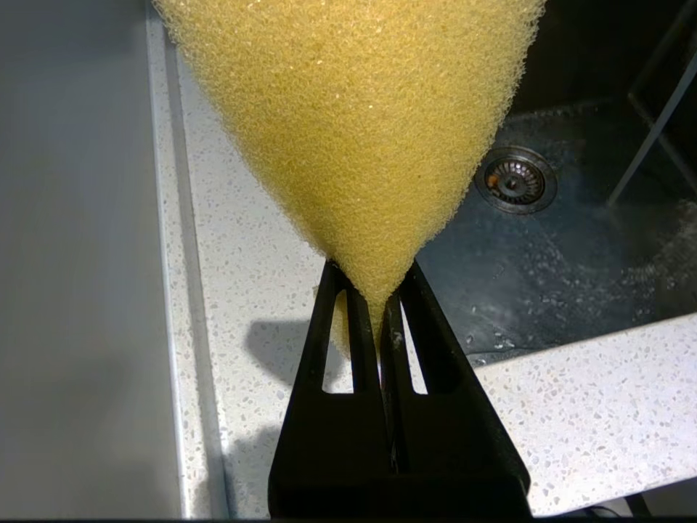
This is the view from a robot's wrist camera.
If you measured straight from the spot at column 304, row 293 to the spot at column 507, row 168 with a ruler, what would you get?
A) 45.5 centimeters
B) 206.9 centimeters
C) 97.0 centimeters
A)
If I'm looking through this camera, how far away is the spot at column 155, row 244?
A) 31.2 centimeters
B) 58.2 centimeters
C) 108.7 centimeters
A)
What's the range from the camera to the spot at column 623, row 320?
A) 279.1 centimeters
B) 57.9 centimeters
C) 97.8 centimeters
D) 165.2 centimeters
B)
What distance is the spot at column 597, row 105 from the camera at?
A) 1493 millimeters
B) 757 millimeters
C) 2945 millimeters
B)
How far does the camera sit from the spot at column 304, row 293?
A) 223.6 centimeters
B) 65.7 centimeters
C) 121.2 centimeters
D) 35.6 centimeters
D)
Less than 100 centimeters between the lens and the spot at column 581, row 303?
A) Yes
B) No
A)
